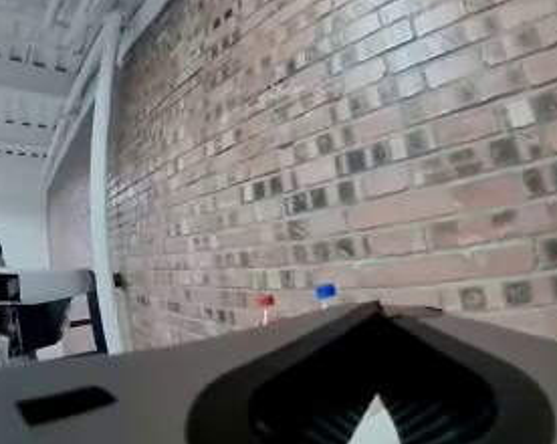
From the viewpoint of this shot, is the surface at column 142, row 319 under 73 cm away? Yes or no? No.
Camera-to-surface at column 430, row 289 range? The camera sees the surface at column 430, row 289 at a depth of 54.5 cm.
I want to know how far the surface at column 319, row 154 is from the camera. The range from the camera to the surface at column 319, row 154 is 71.7 cm.
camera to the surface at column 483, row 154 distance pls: The distance from the camera to the surface at column 483, row 154 is 44.2 cm.
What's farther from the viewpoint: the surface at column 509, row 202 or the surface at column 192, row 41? Of the pair the surface at column 509, row 202 and the surface at column 192, row 41, the one farther out is the surface at column 192, row 41.
